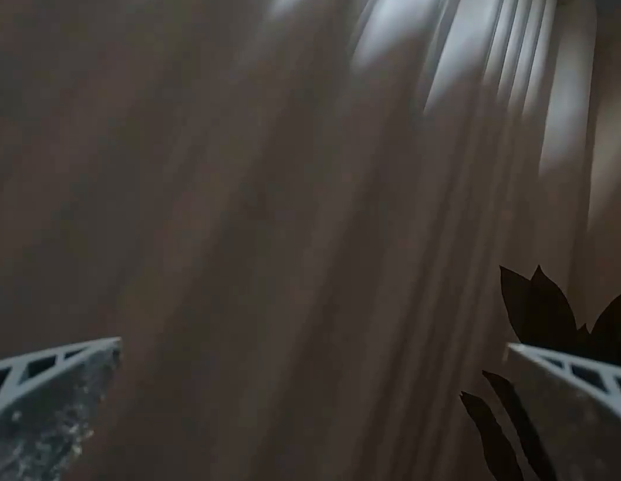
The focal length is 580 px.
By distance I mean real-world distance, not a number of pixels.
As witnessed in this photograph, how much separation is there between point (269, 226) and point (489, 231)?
532 mm

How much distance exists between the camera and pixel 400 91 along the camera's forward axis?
50.23 inches

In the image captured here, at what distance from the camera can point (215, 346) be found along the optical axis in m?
0.899

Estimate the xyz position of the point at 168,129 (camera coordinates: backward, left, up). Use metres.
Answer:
(-0.983, 0.251, 0.191)

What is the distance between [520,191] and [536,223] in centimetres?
9.1

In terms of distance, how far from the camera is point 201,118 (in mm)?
1019

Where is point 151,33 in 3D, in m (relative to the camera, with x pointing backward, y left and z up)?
(-1.033, 0.301, 0.387)

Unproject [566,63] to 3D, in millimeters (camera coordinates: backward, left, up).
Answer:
(-1684, -795, 543)

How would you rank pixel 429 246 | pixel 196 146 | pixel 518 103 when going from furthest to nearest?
1. pixel 518 103
2. pixel 429 246
3. pixel 196 146

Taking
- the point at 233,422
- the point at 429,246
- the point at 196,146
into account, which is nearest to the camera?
the point at 233,422

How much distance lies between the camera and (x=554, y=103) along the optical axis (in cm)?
161.3

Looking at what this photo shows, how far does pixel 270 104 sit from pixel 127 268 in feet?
1.382

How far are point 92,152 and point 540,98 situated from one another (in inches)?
47.20

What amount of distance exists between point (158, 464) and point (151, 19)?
780 millimetres

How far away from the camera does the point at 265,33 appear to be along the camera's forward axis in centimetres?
115.7

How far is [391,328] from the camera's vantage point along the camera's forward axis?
1.054 meters

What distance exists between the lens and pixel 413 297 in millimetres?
1103

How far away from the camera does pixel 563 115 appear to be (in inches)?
63.00

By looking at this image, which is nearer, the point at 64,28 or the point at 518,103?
the point at 64,28

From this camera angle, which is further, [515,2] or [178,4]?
[515,2]

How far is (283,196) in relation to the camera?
1.052 m

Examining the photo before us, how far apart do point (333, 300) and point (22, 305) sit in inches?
20.12

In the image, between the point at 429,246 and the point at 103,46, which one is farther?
the point at 429,246
